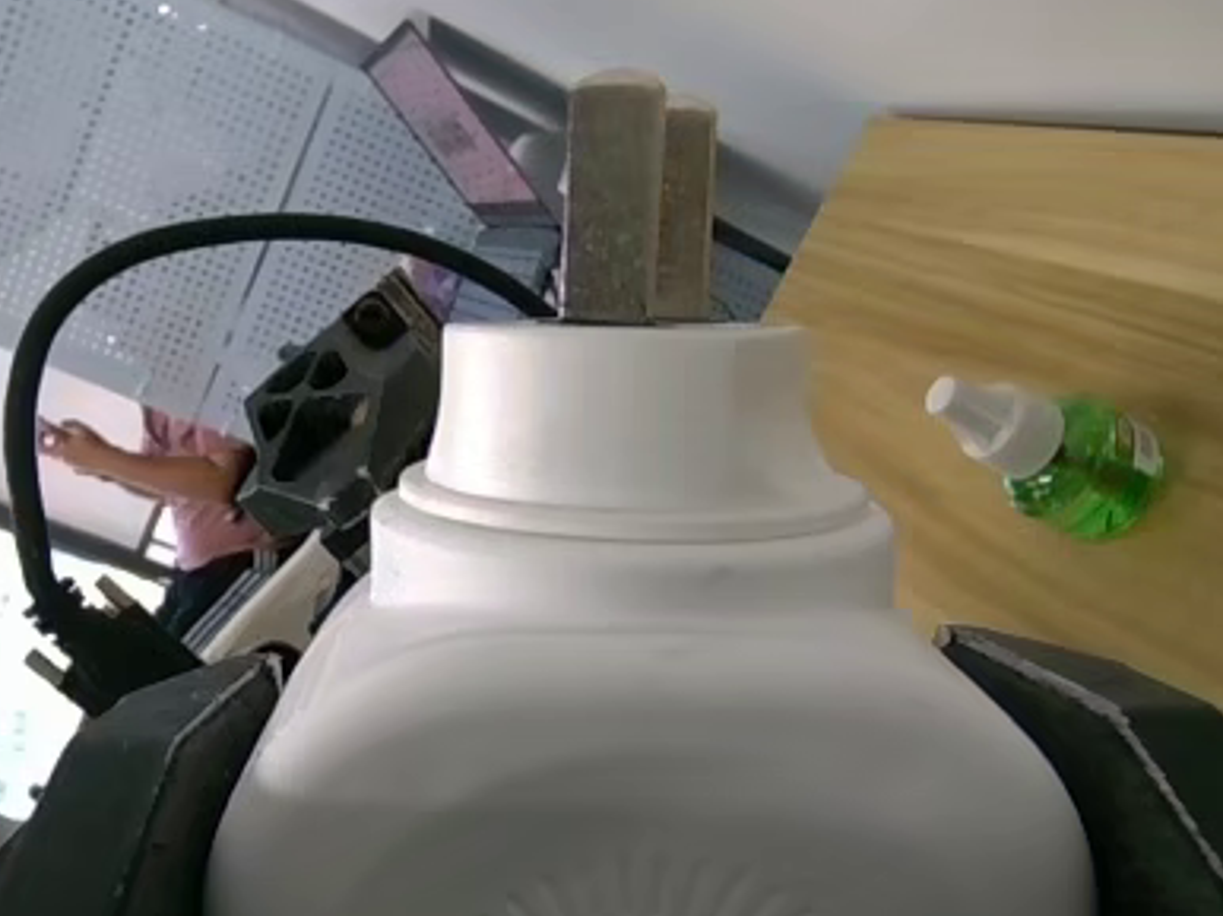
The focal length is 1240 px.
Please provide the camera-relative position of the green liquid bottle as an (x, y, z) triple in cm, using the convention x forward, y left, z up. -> (40.5, -19.0, 2.9)
